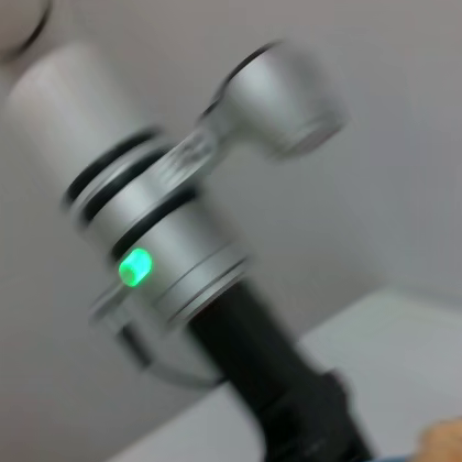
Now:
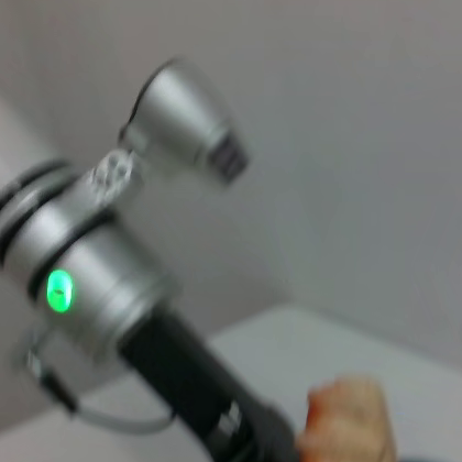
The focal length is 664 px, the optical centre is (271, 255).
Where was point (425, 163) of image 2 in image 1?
out of view
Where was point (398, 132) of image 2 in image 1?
out of view
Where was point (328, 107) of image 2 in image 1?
[413, 58]
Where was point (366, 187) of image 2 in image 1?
out of view
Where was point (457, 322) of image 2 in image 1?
out of view
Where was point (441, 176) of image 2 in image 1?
out of view
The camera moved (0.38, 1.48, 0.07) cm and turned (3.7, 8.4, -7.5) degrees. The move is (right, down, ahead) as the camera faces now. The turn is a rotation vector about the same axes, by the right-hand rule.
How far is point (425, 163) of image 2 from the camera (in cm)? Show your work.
Same point in image 1: out of view, so can't triangulate
Depth by eye ≈ 57.5 cm
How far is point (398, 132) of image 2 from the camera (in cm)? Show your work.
Same point in image 1: out of view, so can't triangulate
Depth by eye ≈ 58.8 cm
